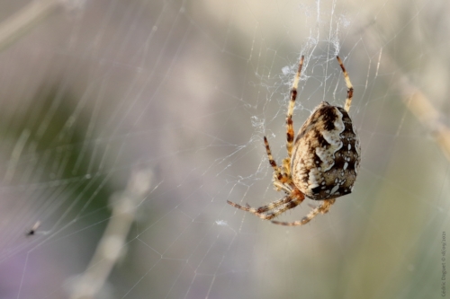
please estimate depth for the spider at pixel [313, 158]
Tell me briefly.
The camera sees the spider at pixel [313, 158] at a depth of 0.070 meters.
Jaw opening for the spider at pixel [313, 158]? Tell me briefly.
To grasp the spider at pixel [313, 158], the gripper must open about 0.014 meters.
